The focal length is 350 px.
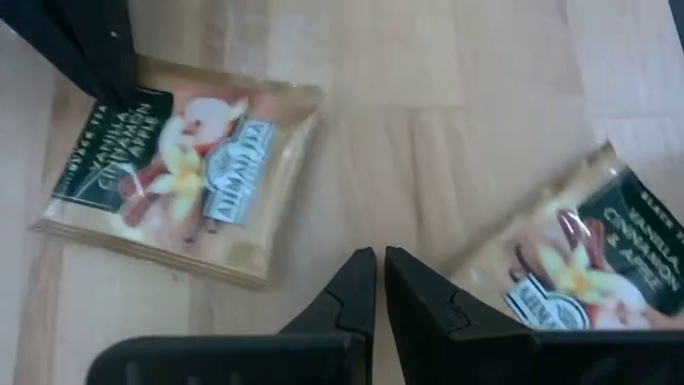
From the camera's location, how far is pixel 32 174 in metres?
0.11

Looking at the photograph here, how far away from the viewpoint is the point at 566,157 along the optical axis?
0.11 meters

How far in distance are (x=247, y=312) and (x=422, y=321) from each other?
54 mm

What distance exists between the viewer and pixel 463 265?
0.335 feet

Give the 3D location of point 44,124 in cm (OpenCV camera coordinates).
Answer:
(-10.0, -2.4, 11.4)

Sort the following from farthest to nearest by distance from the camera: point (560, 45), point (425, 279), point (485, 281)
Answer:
point (560, 45) → point (485, 281) → point (425, 279)

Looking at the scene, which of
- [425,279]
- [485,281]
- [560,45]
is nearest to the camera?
[425,279]

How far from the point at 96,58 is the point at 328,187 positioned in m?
0.08

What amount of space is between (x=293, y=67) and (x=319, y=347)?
105mm

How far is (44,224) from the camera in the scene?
4.13 inches

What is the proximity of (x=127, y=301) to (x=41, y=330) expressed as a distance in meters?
0.03

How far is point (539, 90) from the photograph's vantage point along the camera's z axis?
121 millimetres

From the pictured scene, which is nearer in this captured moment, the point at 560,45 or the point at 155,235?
the point at 155,235

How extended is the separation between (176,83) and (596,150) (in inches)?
5.62

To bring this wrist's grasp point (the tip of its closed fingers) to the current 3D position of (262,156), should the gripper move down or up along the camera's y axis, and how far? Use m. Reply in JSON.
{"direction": "up", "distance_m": 0.031}

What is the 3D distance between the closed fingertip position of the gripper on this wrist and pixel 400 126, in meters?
0.04

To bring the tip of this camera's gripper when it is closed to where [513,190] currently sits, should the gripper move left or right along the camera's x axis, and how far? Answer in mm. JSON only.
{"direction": "right", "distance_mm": 45}

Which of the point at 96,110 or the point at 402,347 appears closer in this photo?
the point at 402,347

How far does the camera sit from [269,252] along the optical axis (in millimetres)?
102

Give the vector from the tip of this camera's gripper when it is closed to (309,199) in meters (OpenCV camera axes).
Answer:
(-0.021, -0.018, 0.000)

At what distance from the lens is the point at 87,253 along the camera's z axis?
4.09 inches

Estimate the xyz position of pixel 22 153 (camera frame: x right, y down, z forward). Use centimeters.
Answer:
(-10.5, -1.4, 11.1)

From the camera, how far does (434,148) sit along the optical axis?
115 millimetres

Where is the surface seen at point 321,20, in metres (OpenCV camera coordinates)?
(-0.009, -0.065, 0.127)

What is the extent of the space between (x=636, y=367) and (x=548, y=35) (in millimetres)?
128

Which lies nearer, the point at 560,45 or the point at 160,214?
the point at 160,214

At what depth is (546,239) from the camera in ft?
0.34
